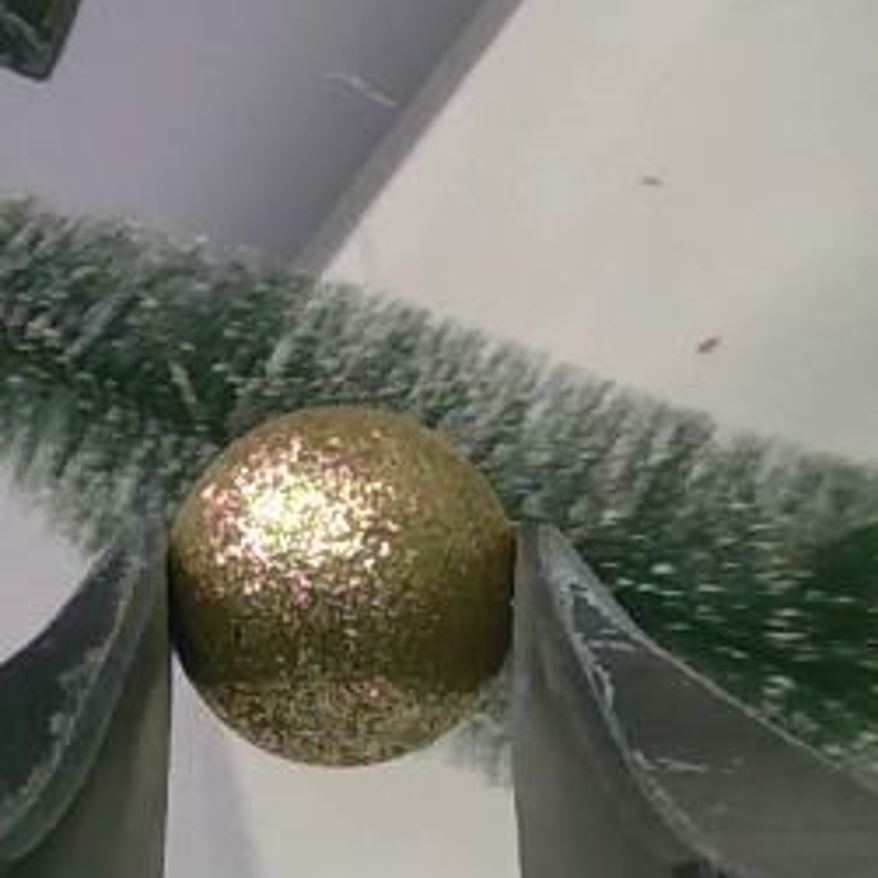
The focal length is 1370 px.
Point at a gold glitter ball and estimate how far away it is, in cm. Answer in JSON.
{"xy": [344, 557], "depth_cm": 13.8}
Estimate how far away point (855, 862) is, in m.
0.07
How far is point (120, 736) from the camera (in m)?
0.09
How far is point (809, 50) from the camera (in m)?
0.55
